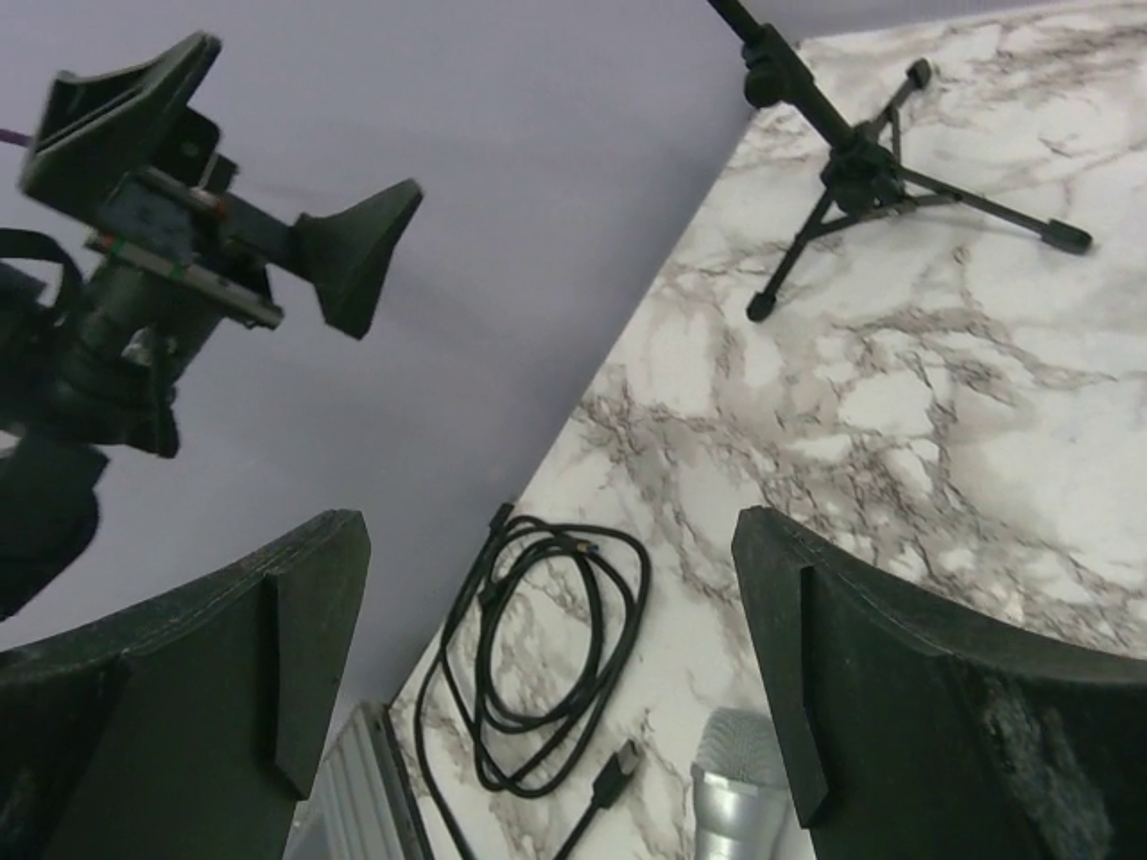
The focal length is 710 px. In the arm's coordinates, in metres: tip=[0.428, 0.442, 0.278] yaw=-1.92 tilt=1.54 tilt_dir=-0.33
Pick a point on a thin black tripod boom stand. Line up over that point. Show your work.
Thin black tripod boom stand: pixel (866, 178)
Spot straight below the gripper: (1006, 740)
Offset right in the picture ~ 0.053 m (measured in the arm's xy plane; from this camera angle, the point appears left of the landing spot)
Offset up in the picture ~ 0.280 m
Picture right, in the arm's axes = (cos(yaw), sin(yaw)) = (cos(-1.92), sin(-1.92)) = (-0.342, -0.940)
Picture up, in the arm's axes = (-sin(yaw), cos(yaw)) = (0.940, -0.342)
Move = offset right * picture right + offset up * picture up = 0.053 * (-0.342, -0.940) + 0.280 * (0.940, -0.342) = (0.245, -0.146) m
Target = tip + move = (0.428, 0.442) + (0.245, -0.146) = (0.673, 0.296) m
Distance to move = sqrt(0.245**2 + (-0.146)**2) = 0.285 m
Lined up before moving (within 0.02 m)? 0.285 >= 0.02, so no
